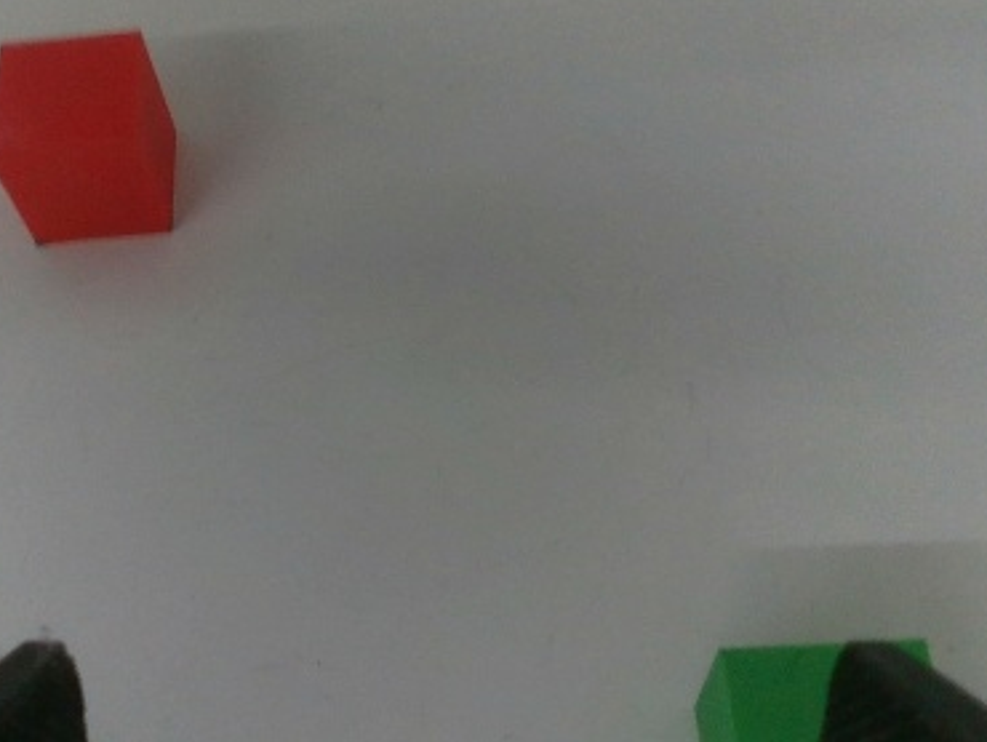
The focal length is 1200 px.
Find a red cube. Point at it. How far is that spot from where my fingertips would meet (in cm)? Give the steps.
Where the fingertips would meet: pixel (454, 733), depth ~ 11.9 cm
Red cube: pixel (81, 137), depth ~ 40.3 cm
Forward = object depth - fingertip depth = 40.3 - 11.9 = 28.4 cm
Right of the fingertips ~ -10.8 cm
Down from the fingertips ~ -12.3 cm
Distance = sqrt(forward**2 + right**2 + down**2) = sqrt(28.4**2 + (-10.8)**2 + (-12.3)**2) = 32.8 cm
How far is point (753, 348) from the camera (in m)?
0.400
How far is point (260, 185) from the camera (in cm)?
45.2
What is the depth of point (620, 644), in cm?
35.4
